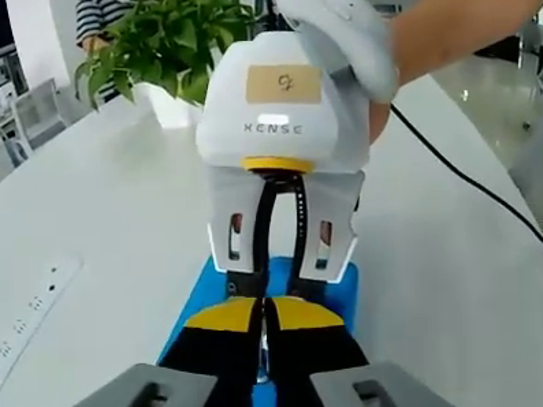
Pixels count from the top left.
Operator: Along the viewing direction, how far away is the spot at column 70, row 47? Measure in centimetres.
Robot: 203.5 centimeters
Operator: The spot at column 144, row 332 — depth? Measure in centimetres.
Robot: 23.9 centimeters
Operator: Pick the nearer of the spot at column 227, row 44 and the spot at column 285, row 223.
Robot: The spot at column 285, row 223
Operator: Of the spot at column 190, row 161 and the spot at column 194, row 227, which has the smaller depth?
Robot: The spot at column 194, row 227
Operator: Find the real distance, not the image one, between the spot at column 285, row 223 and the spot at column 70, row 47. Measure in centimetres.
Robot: 304.2 centimeters
